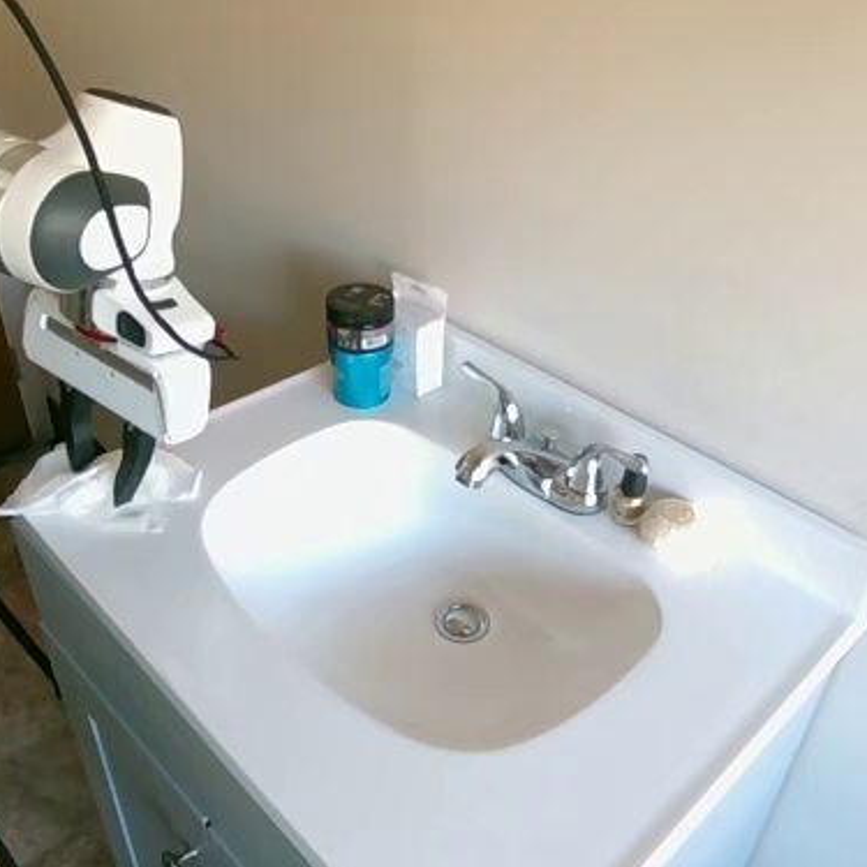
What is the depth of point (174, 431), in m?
0.72
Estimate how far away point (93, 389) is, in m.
0.76
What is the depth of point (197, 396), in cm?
72.6
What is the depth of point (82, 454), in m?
0.83
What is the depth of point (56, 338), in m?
0.77
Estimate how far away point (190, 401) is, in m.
0.72
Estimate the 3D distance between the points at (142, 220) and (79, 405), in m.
0.23
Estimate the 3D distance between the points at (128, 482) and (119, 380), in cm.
9.7
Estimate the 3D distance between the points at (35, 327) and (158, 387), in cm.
16.0
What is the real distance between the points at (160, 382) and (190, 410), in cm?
3.6
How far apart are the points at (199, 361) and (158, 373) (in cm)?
3.7
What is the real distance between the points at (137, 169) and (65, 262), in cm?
9.6
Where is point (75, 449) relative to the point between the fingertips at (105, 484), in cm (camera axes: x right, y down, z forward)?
-2.5, -3.2, -0.6
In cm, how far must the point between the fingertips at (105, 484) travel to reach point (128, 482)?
5.3
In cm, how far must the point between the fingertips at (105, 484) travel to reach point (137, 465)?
6.4
